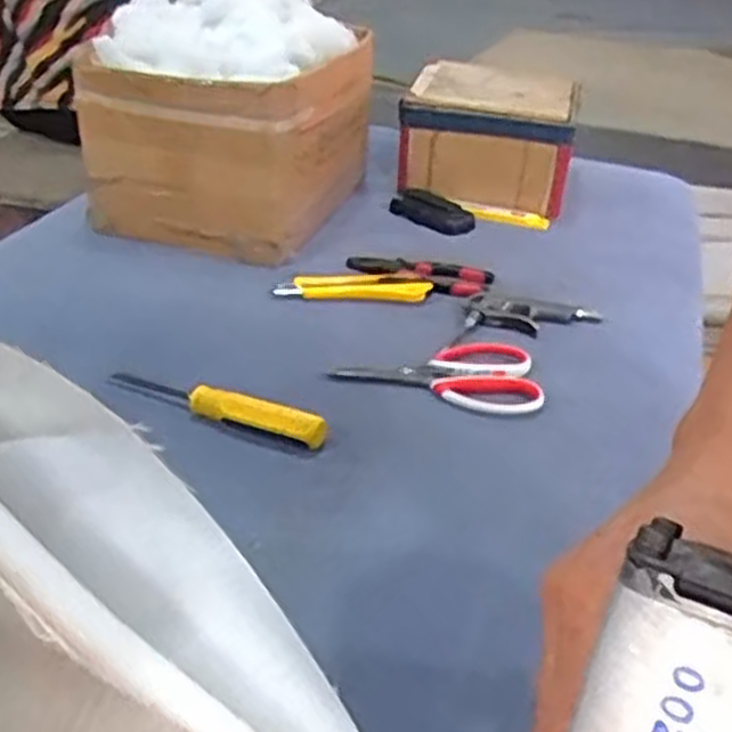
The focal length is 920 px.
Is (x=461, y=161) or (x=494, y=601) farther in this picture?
(x=461, y=161)

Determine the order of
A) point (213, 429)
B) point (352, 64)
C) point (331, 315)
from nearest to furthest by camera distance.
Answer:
point (213, 429) → point (331, 315) → point (352, 64)

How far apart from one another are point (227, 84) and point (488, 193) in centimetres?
38.4

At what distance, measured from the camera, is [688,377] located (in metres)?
0.88

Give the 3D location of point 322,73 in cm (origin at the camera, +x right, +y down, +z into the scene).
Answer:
(-4.5, -30.2, 94.1)

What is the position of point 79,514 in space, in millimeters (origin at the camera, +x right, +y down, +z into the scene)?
(-110, 57, 353)

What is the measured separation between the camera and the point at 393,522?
658mm

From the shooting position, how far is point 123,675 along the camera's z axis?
0.28m

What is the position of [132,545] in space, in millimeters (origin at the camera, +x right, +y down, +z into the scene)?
(-87, 67, 343)

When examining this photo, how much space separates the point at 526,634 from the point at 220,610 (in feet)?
0.99

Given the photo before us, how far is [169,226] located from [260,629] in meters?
0.73

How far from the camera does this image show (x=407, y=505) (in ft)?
2.22

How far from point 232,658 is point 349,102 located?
834mm

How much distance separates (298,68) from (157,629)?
0.74 metres

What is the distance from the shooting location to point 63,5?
185.7 cm

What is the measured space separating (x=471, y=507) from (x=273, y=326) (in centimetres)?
30.4

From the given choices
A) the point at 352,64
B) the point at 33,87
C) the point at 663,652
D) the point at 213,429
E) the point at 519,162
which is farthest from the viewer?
the point at 33,87

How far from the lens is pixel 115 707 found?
0.24 meters

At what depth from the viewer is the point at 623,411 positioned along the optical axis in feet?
2.65

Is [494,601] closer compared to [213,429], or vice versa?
[494,601]

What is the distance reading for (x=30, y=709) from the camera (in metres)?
0.26

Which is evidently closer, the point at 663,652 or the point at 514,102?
the point at 663,652

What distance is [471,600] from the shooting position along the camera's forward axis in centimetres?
60.1
